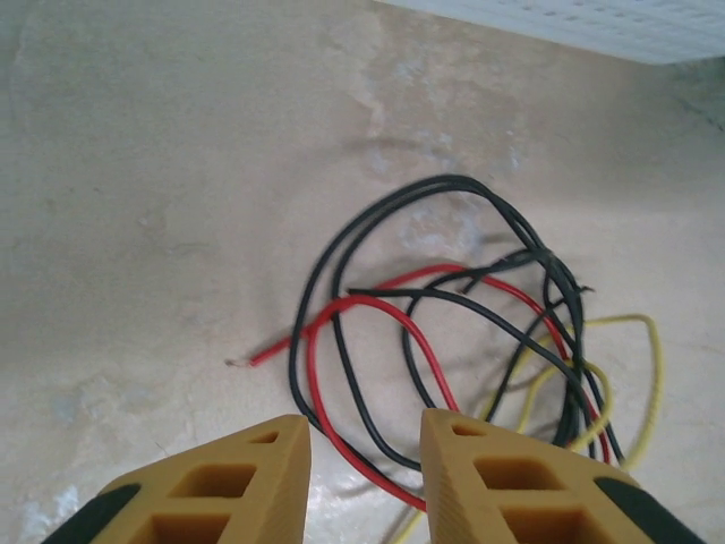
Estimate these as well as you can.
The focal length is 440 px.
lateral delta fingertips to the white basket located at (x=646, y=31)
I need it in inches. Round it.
right by 5
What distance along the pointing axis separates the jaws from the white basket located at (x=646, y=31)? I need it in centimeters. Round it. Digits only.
15
